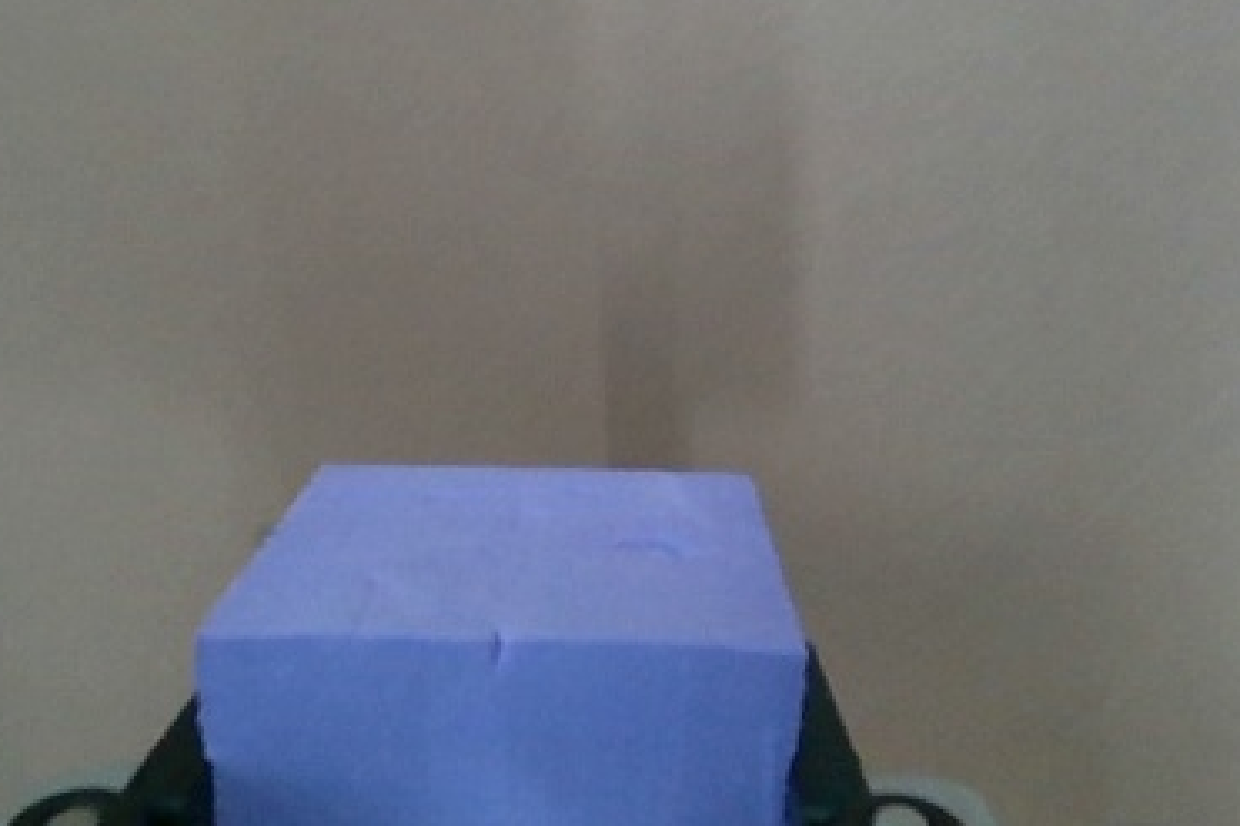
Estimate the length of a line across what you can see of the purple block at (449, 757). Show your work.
Actual size: about 5.6 cm
Edge pixels: (208, 757), (790, 757)
Size in the image = 790 - 208 = 582 px
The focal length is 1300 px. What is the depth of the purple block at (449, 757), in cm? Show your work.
Depth = focal length * actual size / size in the image = 1300 * 5.6 / 582 = 12.5 cm
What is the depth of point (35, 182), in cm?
20.9
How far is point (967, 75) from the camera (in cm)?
20.0
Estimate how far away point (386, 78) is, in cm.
20.4
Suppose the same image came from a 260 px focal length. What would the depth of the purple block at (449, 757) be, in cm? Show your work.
Depth = focal length * actual size / size in the image = 260 * 5.6 / 582 = 2.5 cm
